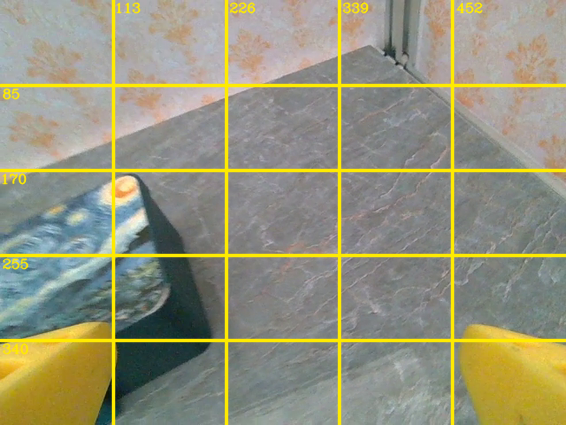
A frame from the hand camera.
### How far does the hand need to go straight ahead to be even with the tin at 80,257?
11.7 cm

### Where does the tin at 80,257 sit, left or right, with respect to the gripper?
left

